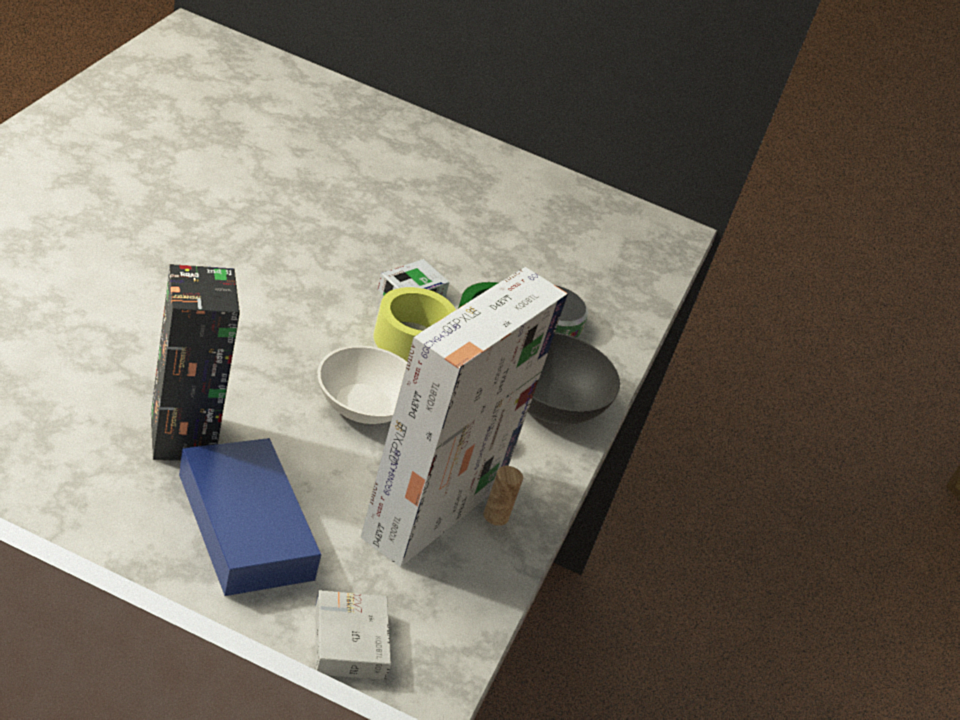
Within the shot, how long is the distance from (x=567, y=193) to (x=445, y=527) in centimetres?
77.3

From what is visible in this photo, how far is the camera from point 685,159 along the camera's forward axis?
2.179m

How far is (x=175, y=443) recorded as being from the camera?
5.129 ft

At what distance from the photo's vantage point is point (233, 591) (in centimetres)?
145.3

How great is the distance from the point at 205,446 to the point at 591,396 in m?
0.511

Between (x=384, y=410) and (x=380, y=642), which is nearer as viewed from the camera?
(x=380, y=642)

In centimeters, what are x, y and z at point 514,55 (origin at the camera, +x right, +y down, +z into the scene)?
(5.2, -46.0, 219.0)

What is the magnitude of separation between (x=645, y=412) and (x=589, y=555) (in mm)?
358

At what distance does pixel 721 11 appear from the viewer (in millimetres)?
2038

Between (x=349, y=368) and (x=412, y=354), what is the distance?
0.359 meters

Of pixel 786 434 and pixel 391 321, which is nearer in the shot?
pixel 391 321

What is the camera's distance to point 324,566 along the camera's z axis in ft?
4.970

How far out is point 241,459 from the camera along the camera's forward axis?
1.547 m

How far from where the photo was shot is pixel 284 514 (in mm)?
1501

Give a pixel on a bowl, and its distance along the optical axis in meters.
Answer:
(362, 382), 1.746 meters

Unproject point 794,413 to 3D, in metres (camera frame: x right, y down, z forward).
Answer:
(0.706, 0.120, 3.252)

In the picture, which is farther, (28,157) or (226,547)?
(28,157)

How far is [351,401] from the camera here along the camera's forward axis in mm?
1717
